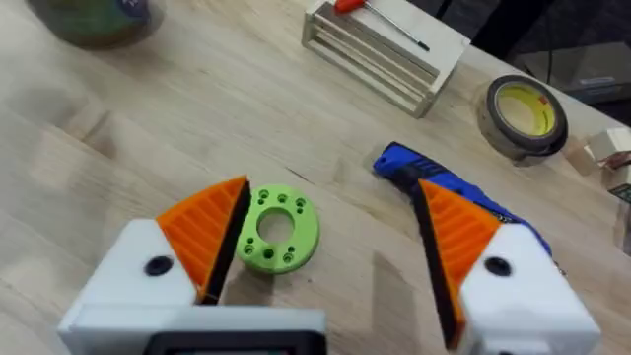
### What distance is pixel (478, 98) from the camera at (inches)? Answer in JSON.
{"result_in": 19.1}

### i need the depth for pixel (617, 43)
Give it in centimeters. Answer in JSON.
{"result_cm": 178.3}

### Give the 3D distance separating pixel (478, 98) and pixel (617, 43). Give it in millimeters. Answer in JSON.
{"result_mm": 1885}

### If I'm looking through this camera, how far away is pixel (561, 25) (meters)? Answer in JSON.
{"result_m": 1.938}

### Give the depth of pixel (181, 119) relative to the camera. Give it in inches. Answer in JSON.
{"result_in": 16.0}

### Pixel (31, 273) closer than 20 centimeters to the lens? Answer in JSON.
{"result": false}

